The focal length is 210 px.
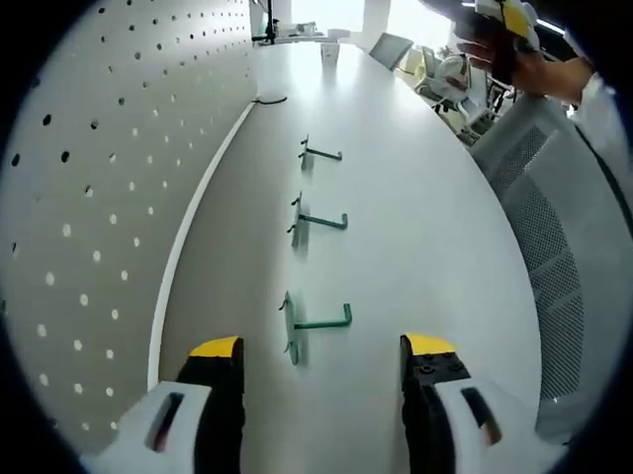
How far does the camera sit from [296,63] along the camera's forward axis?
50.8cm

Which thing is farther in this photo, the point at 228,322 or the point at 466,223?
the point at 466,223

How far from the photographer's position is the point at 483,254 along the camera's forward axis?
6.11 inches

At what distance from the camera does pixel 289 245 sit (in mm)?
156

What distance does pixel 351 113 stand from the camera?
278 millimetres

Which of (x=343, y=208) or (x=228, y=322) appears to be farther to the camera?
(x=343, y=208)

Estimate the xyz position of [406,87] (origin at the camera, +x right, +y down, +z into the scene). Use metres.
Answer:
(0.231, -0.409, 0.406)

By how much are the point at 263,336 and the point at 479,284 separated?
0.177 metres

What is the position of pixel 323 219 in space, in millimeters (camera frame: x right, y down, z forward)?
(3, -18, 167)

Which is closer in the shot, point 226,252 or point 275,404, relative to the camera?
point 275,404

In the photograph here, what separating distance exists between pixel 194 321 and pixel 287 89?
42.9cm

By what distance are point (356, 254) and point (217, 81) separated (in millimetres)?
241

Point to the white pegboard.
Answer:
[89, 197]

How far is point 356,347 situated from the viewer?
120 mm

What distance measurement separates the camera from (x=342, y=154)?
0.710ft

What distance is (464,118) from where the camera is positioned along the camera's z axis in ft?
3.382

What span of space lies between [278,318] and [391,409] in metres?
0.098

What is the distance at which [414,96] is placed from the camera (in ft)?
1.203
